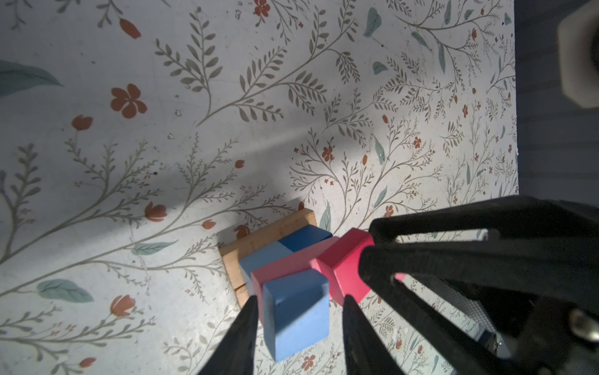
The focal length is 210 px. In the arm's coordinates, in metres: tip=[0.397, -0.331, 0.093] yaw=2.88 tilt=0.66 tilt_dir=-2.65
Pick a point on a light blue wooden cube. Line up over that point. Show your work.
Light blue wooden cube: pixel (296, 294)
Going straight down, the gripper lands at: (296, 307)
Error right in the image ≈ 0.001 m
Error up in the image ≈ 0.005 m
Image right, in the arm's axes = (cos(yaw), sin(yaw)) = (cos(2.88), sin(2.88)) = (-0.966, 0.259)
Image up, in the arm's axes = (-sin(yaw), cos(yaw)) = (-0.259, -0.966)
Move = error right · image right + error up · image up = 0.001 · (-0.966, 0.259) + 0.005 · (-0.259, -0.966) = (-0.002, -0.005) m
New position = tip + move = (0.397, -0.331) + (-0.002, -0.005) = (0.395, -0.336) m
Length of the move = √((-0.002)² + (-0.005)²) = 0.005 m
Lined up before moving (within 0.02 m)? 0.005 < 0.02, so yes
